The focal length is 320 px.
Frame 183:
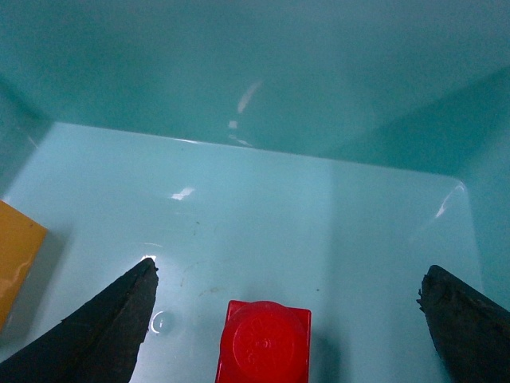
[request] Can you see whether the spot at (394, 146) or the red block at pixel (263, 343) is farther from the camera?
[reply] spot at (394, 146)
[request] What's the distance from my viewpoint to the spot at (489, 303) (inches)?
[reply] 3.1
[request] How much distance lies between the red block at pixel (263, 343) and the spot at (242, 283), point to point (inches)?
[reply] 2.6
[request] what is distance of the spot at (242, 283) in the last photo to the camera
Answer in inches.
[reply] 6.2
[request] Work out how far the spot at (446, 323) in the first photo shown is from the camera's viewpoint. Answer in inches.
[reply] 3.5
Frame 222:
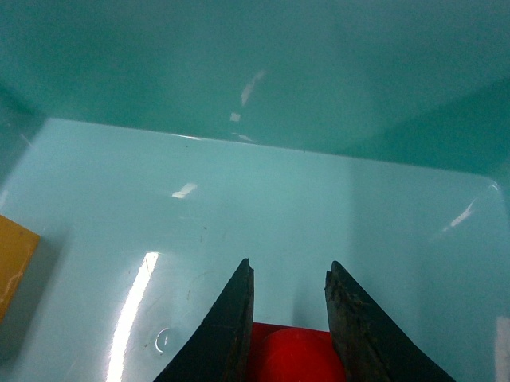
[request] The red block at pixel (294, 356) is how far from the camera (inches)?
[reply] 3.0
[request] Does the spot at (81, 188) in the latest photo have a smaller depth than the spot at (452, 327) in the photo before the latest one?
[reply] No
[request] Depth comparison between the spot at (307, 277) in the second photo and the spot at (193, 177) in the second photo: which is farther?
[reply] spot at (193, 177) in the second photo
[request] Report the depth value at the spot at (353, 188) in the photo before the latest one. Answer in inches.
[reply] 7.2
